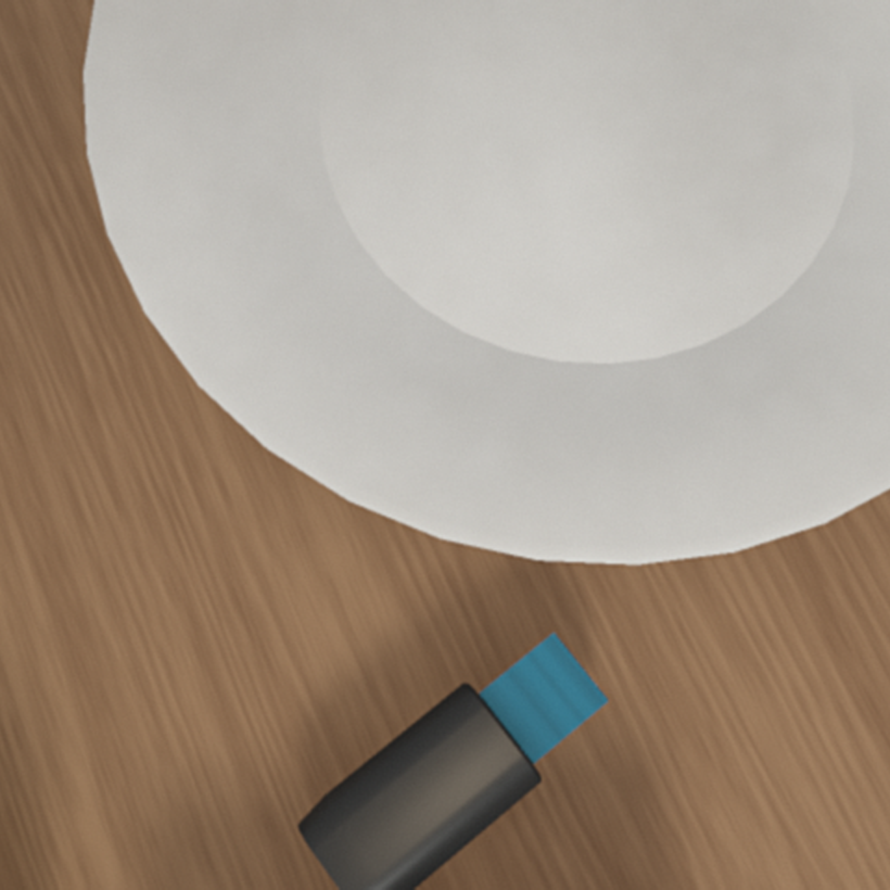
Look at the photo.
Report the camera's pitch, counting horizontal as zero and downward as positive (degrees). 75 degrees
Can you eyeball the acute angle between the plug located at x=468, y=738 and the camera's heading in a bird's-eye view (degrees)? 55 degrees
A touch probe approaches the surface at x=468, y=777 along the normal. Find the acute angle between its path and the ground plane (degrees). 90 degrees
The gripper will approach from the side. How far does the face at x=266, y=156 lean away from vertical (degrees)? 67 degrees
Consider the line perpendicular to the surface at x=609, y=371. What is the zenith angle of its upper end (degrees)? 22 degrees
